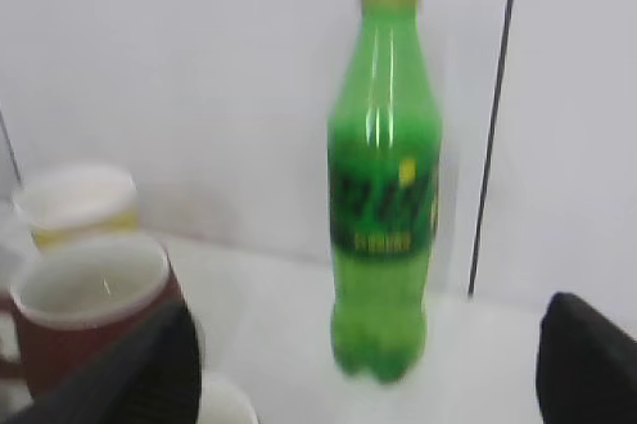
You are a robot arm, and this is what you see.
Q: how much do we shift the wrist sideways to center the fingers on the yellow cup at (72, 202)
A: left by 226 millimetres
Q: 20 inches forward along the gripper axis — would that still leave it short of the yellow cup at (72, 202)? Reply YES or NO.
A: NO
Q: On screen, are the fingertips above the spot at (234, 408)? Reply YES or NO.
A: YES
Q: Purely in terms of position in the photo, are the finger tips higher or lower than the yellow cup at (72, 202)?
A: lower
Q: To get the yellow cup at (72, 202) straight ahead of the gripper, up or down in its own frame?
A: down
